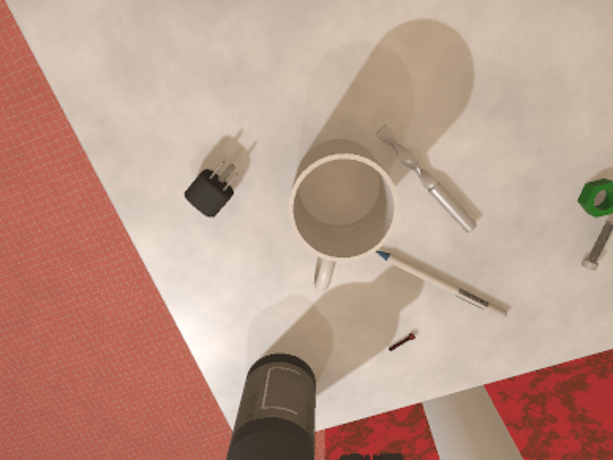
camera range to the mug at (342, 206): 376 mm
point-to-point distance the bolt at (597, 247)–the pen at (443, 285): 129 mm
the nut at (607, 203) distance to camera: 366 mm
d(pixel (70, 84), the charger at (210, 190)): 128 mm
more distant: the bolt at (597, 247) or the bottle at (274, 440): The bolt
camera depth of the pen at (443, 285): 389 mm
